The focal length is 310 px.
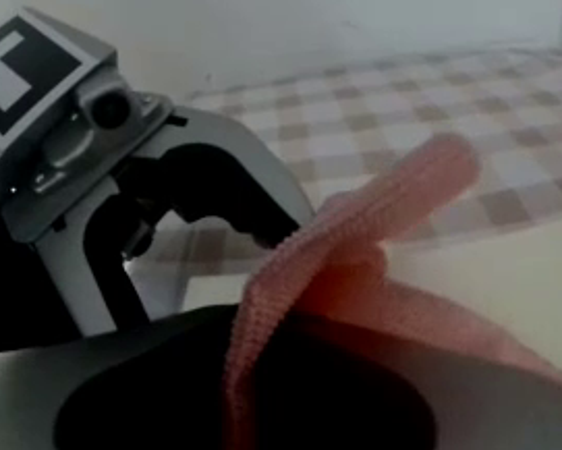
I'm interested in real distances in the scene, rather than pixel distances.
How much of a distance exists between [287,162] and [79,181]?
8.51 inches

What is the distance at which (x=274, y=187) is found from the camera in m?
0.153

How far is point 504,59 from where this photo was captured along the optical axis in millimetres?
372

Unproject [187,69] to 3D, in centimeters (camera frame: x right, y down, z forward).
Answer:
(-15.8, -26.0, 46.8)

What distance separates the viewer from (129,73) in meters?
0.467

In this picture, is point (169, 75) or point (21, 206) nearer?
point (21, 206)

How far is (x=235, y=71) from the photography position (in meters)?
0.473

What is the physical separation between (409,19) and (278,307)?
0.506 m

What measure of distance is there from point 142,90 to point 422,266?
535mm

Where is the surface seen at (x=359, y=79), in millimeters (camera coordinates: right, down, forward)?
(117, -202, 408)

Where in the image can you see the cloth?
[303,293]

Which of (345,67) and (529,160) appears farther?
(345,67)

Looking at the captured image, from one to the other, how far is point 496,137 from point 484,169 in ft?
0.183

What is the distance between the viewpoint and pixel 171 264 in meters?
0.259

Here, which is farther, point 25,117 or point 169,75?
point 169,75

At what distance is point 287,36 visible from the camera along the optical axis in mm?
432

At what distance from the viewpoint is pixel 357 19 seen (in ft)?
1.351

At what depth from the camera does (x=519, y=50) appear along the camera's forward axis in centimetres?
37.8
